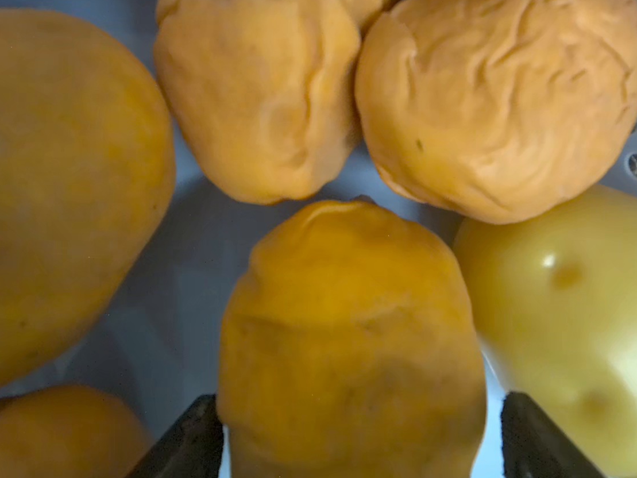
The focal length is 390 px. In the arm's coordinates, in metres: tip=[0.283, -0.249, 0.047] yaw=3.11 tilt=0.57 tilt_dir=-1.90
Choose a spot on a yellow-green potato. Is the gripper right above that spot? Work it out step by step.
Yellow-green potato: at (602, 343)
Spot straight below the gripper: (361, 415)
Error right in the image ≈ 0.055 m
Error up in the image ≈ 0.018 m
Image right, in the arm's axes = (cos(yaw), sin(yaw)) = (cos(3.11), sin(3.11)) = (-1.000, 0.032)
Image up, in the arm's axes = (-sin(yaw), cos(yaw)) = (-0.032, -1.000)
Move = error right × image right + error up × image up = 0.055 × (-1.000, 0.032) + 0.018 × (-0.032, -1.000) = (-0.056, -0.016) m
New position = tip + move = (0.283, -0.249) + (-0.056, -0.016) = (0.227, -0.265) m
Distance to move = √((-0.056)² + (-0.016)²) = 0.058 m
Lined up (within 0.02 m)? 0.058 ≥ 0.02, so no
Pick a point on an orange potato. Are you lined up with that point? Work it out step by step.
Orange potato: at (352, 332)
Spot straight below the gripper: (361, 415)
Error right in the image ≈ -0.006 m
Error up in the image ≈ 0.025 m
Image right, in the arm's axes = (cos(yaw), sin(yaw)) = (cos(3.11), sin(3.11)) = (-1.000, 0.032)
Image up, in the arm's axes = (-sin(yaw), cos(yaw)) = (-0.032, -1.000)
Move = error right × image right + error up × image up = -0.006 × (-1.000, 0.032) + 0.025 × (-0.032, -1.000) = (0.005, -0.025) m
New position = tip + move = (0.283, -0.249) + (0.005, -0.025) = (0.288, -0.274) m
Distance to move = √(0.005² + (-0.025)²) = 0.025 m
Lined up (within 0.02 m)? 0.025 ≥ 0.02, so no
